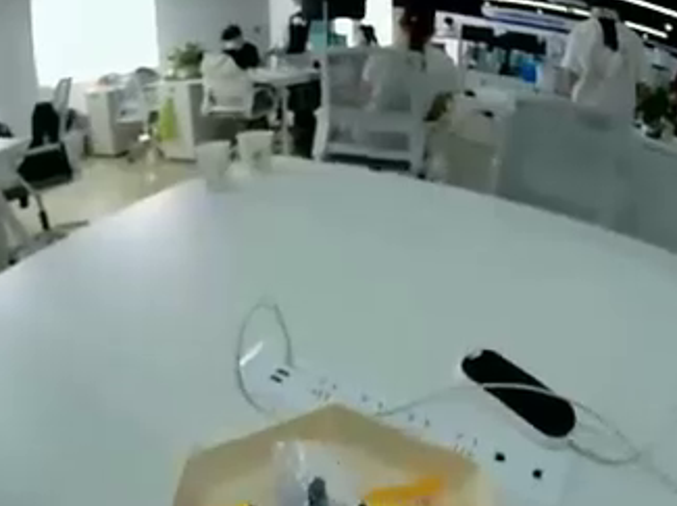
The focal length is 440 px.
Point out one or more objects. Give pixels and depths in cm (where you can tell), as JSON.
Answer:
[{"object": "white power strip", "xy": [480, 450]}, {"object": "tray", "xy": [209, 463], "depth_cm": 25.7}]

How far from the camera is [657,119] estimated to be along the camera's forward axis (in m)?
2.224

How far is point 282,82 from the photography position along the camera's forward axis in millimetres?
3431

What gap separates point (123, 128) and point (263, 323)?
439.7cm

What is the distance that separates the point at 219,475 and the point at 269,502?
3.8 centimetres

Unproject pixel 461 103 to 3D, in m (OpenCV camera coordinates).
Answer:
(0.684, -0.841, 2.291)

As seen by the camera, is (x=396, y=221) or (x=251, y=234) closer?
(x=251, y=234)

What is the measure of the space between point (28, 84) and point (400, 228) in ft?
15.883

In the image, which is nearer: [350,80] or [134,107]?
[350,80]

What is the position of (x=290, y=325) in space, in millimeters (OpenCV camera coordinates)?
(-48, 74, 440)

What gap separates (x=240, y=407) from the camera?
339 mm

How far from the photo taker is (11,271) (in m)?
0.532

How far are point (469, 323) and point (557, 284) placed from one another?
17.5 cm

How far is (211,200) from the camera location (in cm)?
76.0

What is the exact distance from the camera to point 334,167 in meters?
0.945

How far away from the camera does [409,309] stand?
47.3 centimetres

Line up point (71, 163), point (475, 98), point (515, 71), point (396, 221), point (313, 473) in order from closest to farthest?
1. point (313, 473)
2. point (396, 221)
3. point (71, 163)
4. point (475, 98)
5. point (515, 71)

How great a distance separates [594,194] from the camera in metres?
0.764
